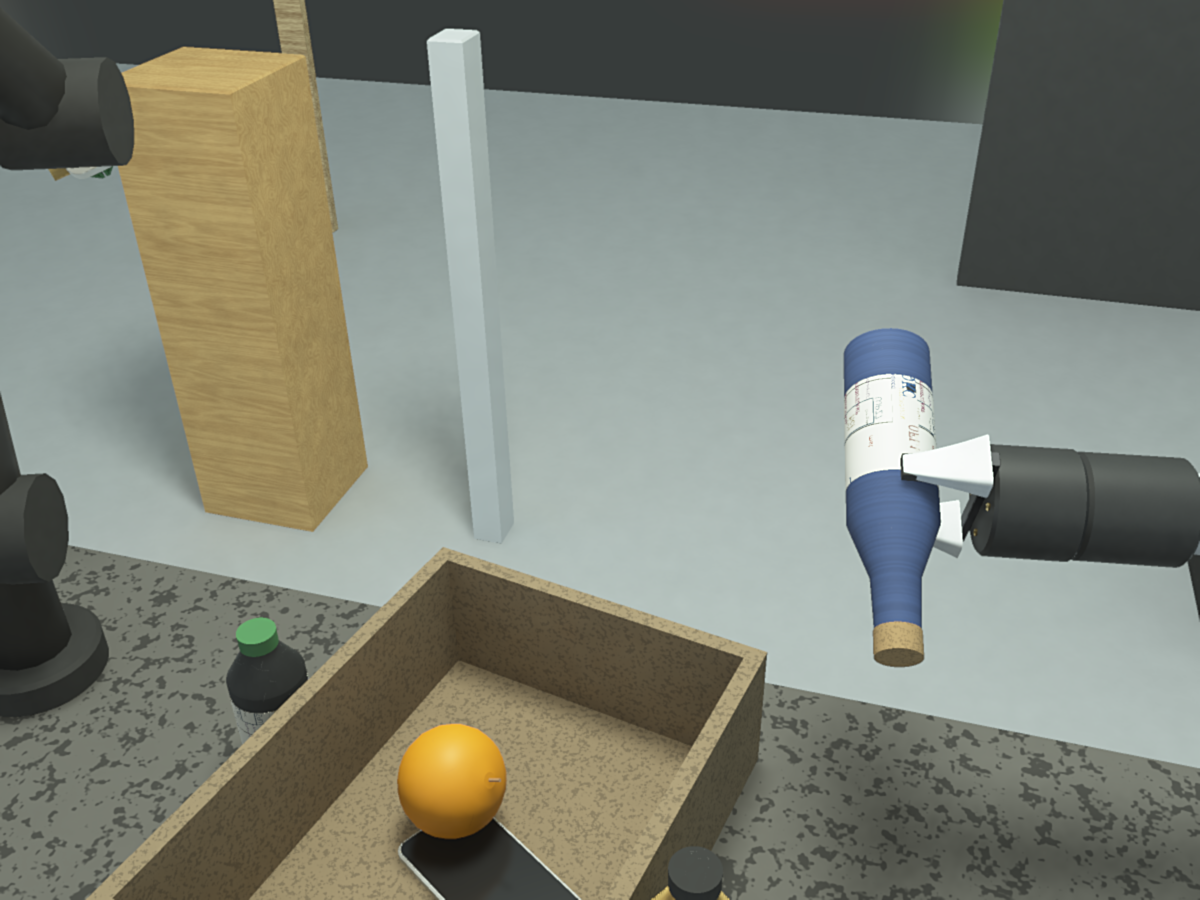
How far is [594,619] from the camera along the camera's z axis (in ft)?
3.051

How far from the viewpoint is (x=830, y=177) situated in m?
4.317

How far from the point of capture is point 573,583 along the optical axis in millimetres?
2329

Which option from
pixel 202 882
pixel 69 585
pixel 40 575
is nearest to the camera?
pixel 202 882

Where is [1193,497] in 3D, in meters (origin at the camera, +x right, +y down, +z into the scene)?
(0.366, 0.029, 0.700)

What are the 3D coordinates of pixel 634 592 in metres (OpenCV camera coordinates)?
(0.070, 0.289, 2.302)

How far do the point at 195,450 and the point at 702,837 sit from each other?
1.902 meters

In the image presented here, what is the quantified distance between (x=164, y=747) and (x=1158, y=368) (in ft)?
9.286

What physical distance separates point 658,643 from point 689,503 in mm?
1656

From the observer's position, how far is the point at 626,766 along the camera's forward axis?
0.935 m

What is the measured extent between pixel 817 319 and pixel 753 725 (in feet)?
8.353

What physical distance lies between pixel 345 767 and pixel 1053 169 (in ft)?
9.680

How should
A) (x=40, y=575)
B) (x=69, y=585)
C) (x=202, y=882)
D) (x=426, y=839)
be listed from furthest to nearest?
(x=69, y=585) → (x=40, y=575) → (x=426, y=839) → (x=202, y=882)

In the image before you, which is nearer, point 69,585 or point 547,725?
point 547,725

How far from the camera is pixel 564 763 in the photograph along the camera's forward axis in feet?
3.079

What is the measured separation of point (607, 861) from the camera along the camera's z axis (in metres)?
0.858

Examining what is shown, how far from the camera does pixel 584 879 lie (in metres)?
0.845

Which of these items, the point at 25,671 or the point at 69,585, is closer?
the point at 25,671

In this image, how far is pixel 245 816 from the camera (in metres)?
0.807

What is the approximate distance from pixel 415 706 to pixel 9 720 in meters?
0.355

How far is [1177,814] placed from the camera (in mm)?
890

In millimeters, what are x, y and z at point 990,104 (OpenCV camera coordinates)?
(1095, -968, 3187)
